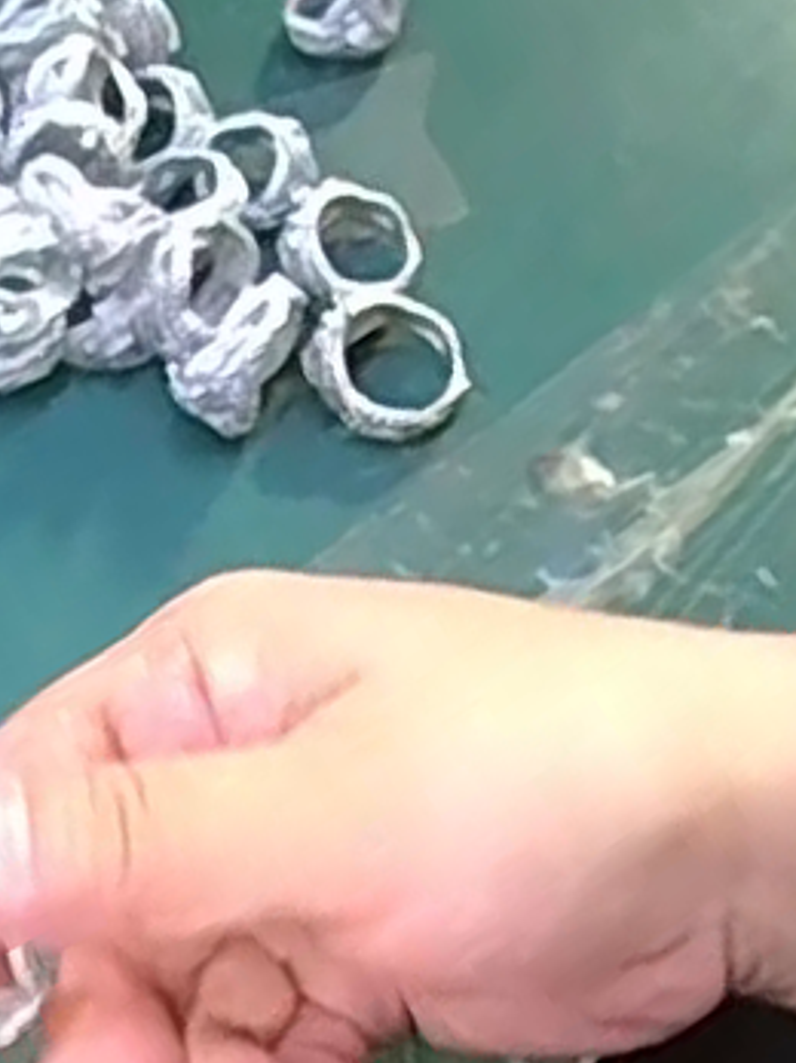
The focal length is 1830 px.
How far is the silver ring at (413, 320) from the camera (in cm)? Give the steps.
Endpoints: (300, 365), (468, 366)
Real span ≈ 3.2 cm
Span in the image = √((468 - 300)² + (366 - 365)²) = 168 px
Depth = focal length × real span / span in the image = 1830 × 3.2 / 168 = 34.9 cm
